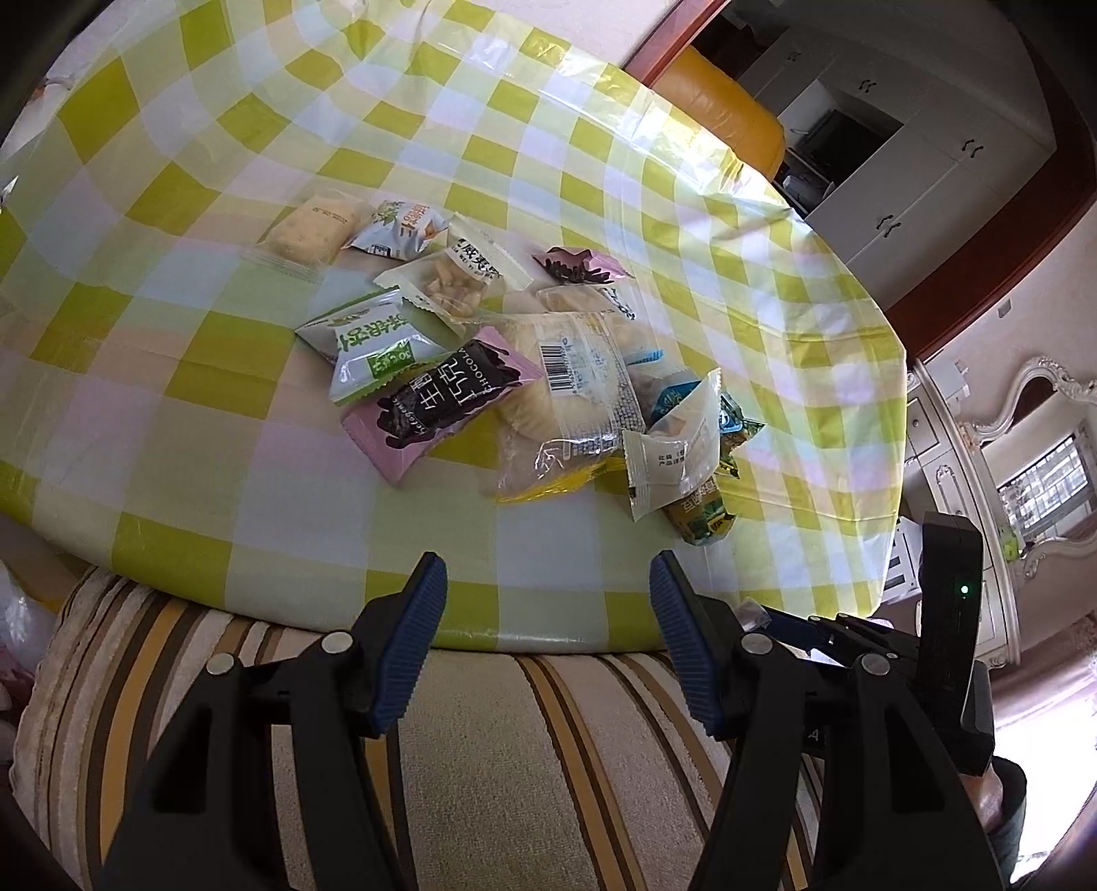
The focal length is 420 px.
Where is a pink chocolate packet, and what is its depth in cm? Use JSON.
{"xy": [402, 425], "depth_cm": 16.5}
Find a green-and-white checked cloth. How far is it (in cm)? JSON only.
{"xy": [241, 508], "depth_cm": 13.4}
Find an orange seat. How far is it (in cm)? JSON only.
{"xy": [737, 128], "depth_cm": 101.3}
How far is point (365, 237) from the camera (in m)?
0.21
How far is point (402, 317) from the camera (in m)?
0.17
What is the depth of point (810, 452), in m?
0.42
